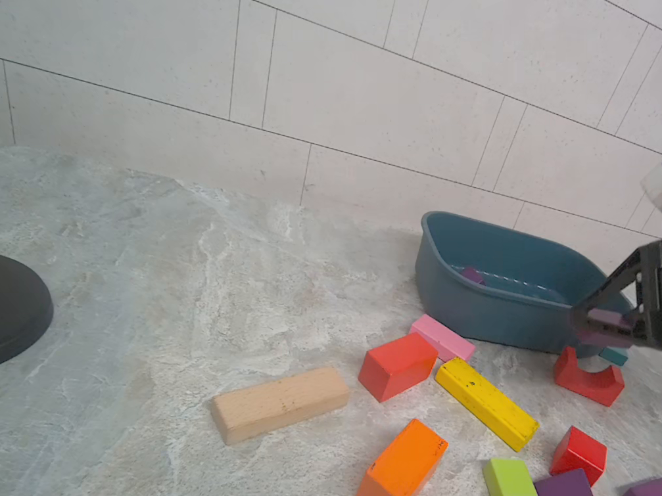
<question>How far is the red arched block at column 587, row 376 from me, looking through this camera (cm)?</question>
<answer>Around 41.5 centimetres</answer>
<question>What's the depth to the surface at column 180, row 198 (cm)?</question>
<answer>Around 56.6 centimetres</answer>
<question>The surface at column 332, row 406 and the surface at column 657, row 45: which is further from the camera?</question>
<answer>The surface at column 657, row 45</answer>
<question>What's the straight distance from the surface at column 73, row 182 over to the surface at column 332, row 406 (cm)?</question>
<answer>Around 38.3 centimetres</answer>
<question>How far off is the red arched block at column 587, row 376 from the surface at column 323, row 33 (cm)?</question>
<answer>Around 48.8 centimetres</answer>
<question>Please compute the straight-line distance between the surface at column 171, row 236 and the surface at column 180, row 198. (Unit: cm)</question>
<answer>Around 8.8 centimetres</answer>
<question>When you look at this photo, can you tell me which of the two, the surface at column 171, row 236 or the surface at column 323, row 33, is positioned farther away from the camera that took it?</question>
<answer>The surface at column 323, row 33</answer>
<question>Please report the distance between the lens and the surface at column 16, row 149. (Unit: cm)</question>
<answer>Around 57.9 centimetres</answer>
